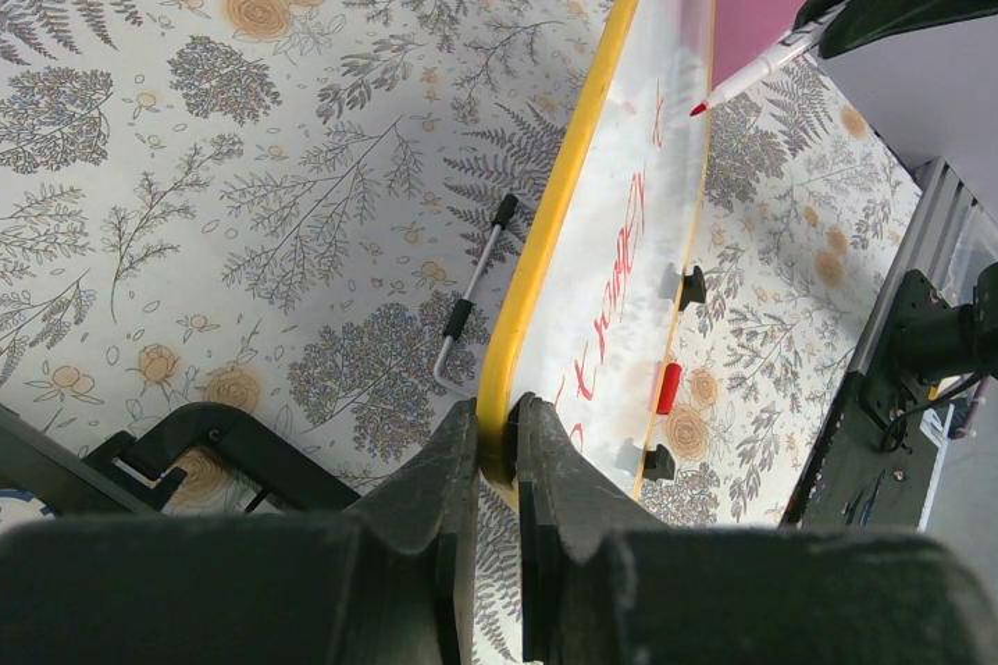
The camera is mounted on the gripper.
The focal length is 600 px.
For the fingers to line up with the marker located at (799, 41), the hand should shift 11.9 centimetres to the right.
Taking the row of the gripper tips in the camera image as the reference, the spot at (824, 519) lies below it.
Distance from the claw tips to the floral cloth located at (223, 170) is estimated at 28.6 centimetres.
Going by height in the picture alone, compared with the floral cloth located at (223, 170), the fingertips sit lower.
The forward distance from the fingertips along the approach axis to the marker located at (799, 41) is 17.0 centimetres.
